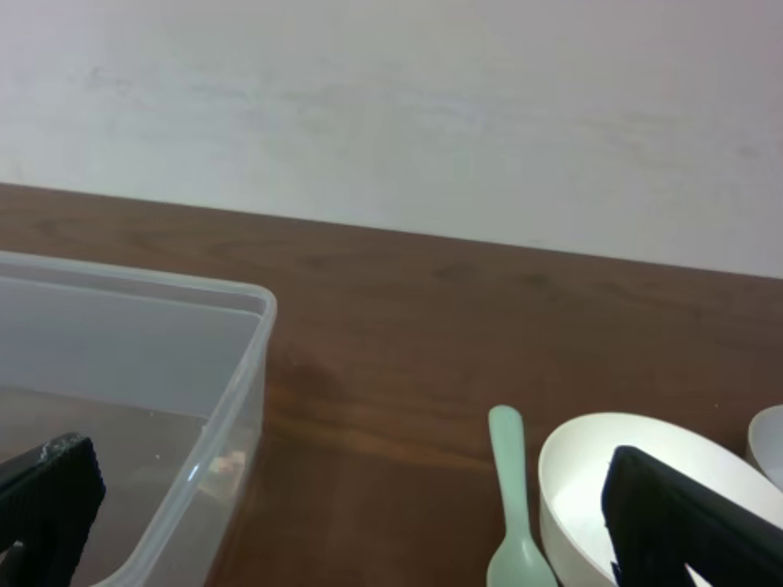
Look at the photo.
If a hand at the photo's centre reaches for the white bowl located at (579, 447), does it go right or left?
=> right
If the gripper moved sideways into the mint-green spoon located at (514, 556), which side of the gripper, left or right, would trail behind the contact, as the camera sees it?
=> left
